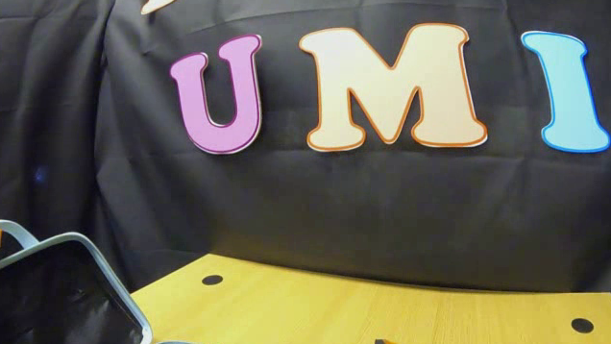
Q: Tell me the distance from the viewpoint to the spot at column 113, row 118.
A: Roughly 89.1 cm.
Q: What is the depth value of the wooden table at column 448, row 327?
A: That's 46.1 cm.
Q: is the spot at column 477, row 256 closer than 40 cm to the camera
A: nope
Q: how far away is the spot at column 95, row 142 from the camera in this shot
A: About 93.4 cm from the camera.
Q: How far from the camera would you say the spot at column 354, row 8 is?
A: Roughly 61.8 cm from the viewpoint.
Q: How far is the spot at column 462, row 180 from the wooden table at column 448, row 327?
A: It's about 33.3 cm.
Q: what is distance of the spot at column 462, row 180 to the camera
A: Estimated at 58.1 cm.
